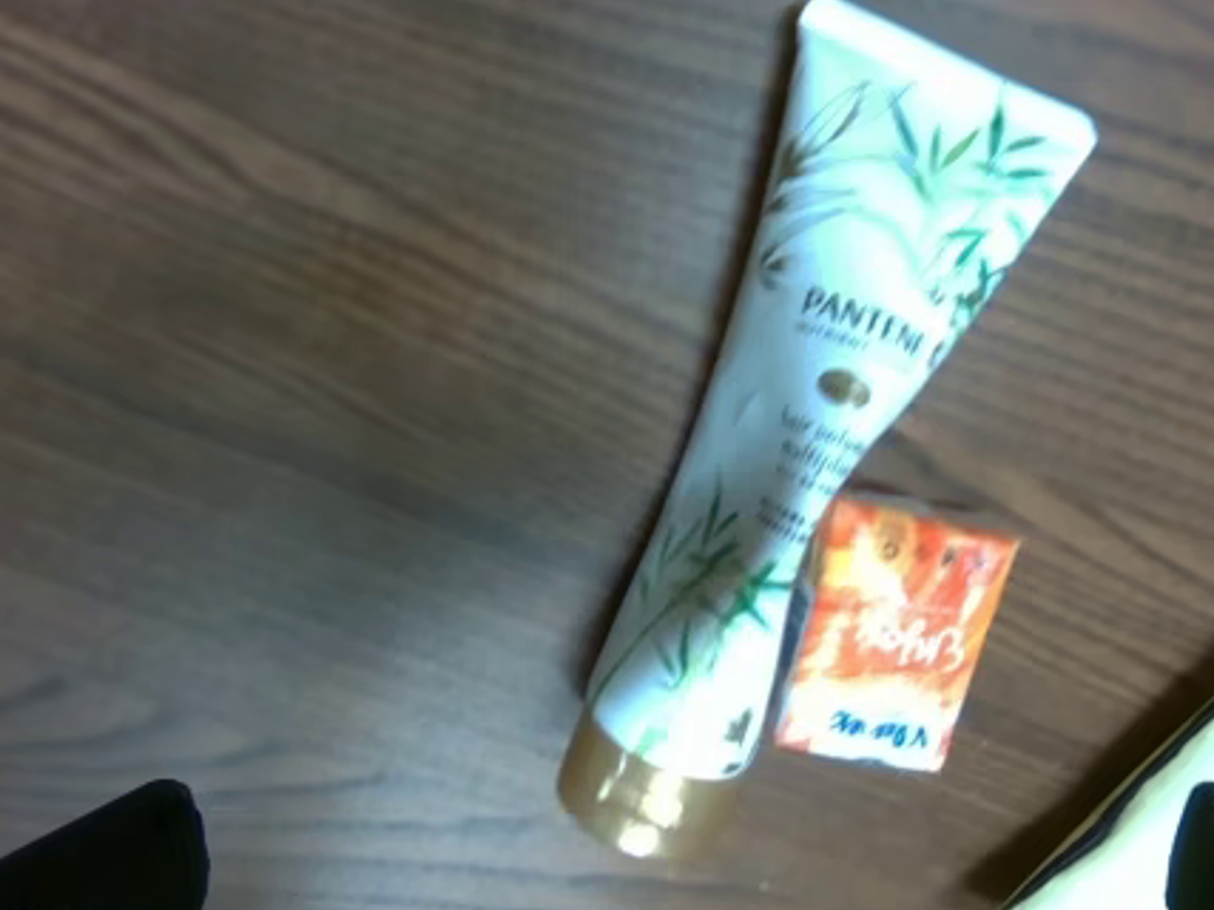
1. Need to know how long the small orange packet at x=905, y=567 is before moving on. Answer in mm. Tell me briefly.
It comes to about 74 millimetres.
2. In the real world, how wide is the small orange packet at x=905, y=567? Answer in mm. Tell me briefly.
My estimate is 49 millimetres.
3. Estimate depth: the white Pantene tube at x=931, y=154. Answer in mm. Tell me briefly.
The depth is 214 millimetres.
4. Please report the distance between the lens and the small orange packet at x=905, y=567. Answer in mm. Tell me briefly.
Roughly 245 millimetres from the viewpoint.
